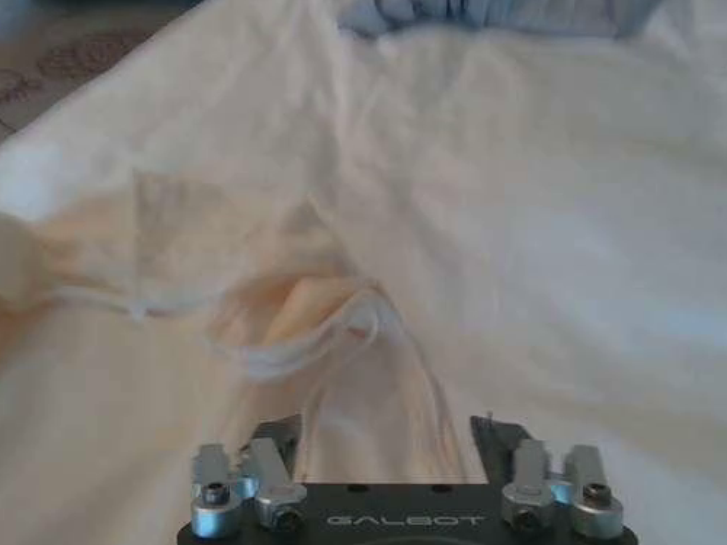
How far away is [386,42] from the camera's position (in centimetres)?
77.2

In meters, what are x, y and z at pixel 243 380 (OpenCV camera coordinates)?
(-0.081, 0.073, 0.379)

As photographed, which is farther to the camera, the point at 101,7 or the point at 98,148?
the point at 101,7

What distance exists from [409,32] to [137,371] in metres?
0.60

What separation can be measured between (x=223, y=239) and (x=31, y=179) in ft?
0.85

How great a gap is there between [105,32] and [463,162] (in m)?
2.85

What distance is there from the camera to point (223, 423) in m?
0.35

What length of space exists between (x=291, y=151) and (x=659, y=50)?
482mm

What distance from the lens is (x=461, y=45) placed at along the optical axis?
29.83 inches

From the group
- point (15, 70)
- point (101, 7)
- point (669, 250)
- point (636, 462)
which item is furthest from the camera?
point (101, 7)

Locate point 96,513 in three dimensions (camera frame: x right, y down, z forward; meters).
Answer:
(-0.154, 0.140, 0.318)

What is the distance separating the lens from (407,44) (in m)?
0.76

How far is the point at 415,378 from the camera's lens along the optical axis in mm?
378

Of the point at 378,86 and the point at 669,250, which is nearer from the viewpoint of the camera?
the point at 669,250

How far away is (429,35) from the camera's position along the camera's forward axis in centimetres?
78.3

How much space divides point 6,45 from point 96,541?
126.20 inches

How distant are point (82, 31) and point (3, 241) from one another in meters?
2.93

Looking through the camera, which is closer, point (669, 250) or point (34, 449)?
point (34, 449)

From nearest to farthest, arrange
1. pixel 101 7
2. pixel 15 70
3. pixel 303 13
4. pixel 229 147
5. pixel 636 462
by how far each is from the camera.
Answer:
1. pixel 636 462
2. pixel 229 147
3. pixel 303 13
4. pixel 15 70
5. pixel 101 7

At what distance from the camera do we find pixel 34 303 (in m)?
0.45

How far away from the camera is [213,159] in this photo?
0.57 metres

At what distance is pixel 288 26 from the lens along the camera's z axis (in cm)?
86.0

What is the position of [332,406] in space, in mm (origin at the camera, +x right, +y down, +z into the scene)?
(-20, 87, 364)
